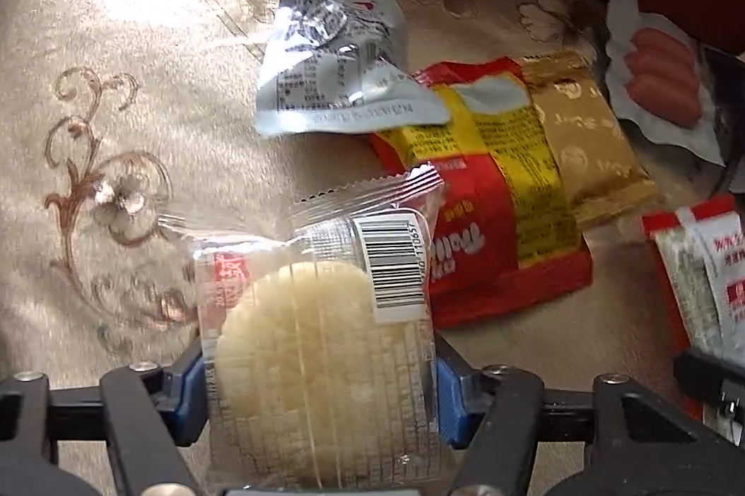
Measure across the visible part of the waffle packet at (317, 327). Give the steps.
Physical size ~ 5.5 cm
Opposite edges: (200, 327), (432, 327)
Size in the image = 432 - 200 = 232 px
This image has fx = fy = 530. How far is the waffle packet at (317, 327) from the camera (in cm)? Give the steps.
Depth = focal length * physical size / size in the image = 530 * 5.5 / 232 = 12.6 cm
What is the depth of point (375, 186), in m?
0.143
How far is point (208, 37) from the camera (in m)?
0.203
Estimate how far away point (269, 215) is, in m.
0.177
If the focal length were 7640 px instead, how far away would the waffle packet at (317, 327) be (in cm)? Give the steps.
Depth = focal length * physical size / size in the image = 7640 * 5.5 / 232 = 181.1 cm
